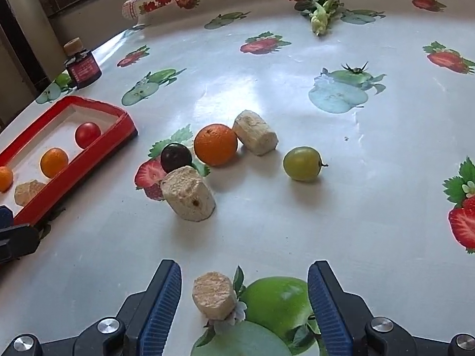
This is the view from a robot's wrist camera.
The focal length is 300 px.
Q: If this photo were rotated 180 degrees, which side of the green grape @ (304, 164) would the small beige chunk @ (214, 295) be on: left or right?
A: right
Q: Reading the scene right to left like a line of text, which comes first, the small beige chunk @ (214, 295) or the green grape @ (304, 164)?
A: the green grape
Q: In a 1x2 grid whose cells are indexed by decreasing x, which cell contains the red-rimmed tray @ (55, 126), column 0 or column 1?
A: column 1
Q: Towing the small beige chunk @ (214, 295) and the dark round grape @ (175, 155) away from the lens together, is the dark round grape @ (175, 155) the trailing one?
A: no
